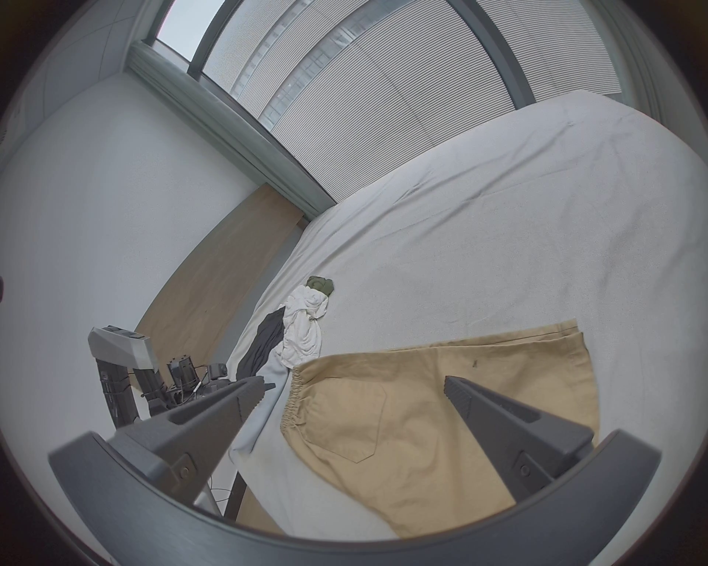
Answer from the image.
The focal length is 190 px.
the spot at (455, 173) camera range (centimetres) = 50
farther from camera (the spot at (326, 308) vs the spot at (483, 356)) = spot at (326, 308)
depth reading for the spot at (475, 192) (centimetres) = 39
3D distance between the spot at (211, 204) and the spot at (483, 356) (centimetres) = 146
